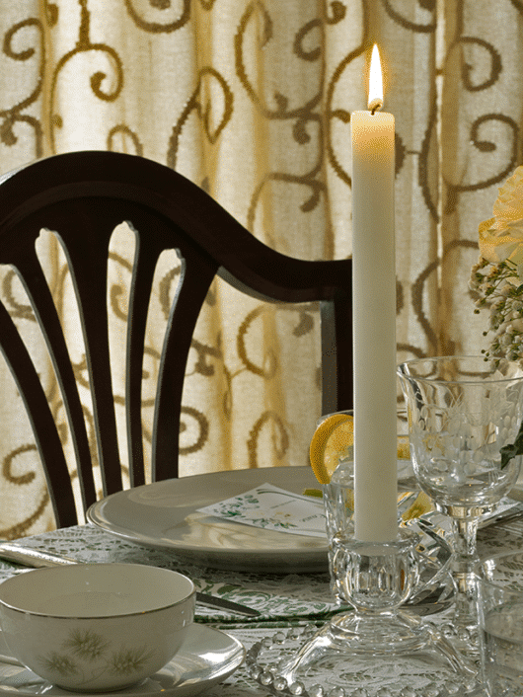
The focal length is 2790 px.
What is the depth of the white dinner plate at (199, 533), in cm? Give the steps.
Endpoints: (119, 536), (323, 538)
True span ≈ 13.7 cm
Span in the image = √((323 - 119)² + (538 - 536)²) = 204 px
Distance from the camera = focal length · true span / span in the image = 2790 · 13.7 / 204 = 187.4 cm
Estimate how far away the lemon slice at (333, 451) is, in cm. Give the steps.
Endpoints: (352, 415), (317, 480)
True span ≈ 4.7 cm
Span in the image = √((352 - 317)² + (480 - 415)²) = 74 px
Distance from the camera = focal length · true span / span in the image = 2790 · 4.7 / 74 = 177.2 cm
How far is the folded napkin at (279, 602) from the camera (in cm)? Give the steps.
Endpoints: (196, 604), (348, 605)
True span ≈ 9.4 cm
Span in the image = √((348 - 196)² + (605 - 604)²) = 152 px
Distance from the camera = focal length · true span / span in the image = 2790 · 9.4 / 152 = 172.5 cm
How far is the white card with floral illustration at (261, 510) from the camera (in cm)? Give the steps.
Endpoints: (199, 510), (326, 537)
True span ≈ 8.9 cm
Span in the image = √((326 - 199)² + (537 - 510)²) = 130 px
Distance from the camera = focal length · true span / span in the image = 2790 · 8.9 / 130 = 191.0 cm
